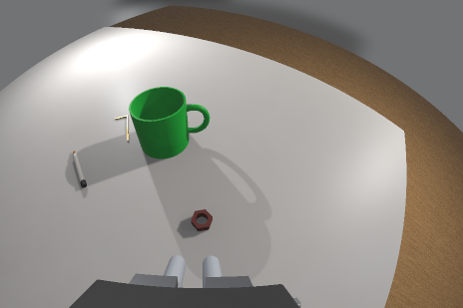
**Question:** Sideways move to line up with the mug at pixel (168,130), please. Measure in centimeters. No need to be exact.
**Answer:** Left: 4 cm

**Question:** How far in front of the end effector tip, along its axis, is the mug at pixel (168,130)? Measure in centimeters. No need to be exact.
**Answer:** Approx. 18 cm

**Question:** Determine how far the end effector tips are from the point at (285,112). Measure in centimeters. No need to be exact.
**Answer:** Approx. 40 cm

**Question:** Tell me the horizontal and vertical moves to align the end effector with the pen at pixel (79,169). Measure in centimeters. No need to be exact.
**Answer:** Left: 21 cm, then up: 7 cm

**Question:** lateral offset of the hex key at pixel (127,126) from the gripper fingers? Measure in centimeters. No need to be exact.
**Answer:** Left: 15 cm

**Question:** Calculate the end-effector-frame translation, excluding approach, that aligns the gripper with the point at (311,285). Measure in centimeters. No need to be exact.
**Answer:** Right: 15 cm, then down: 9 cm

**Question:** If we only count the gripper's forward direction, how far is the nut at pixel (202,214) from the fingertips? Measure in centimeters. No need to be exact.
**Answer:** Approx. 16 cm

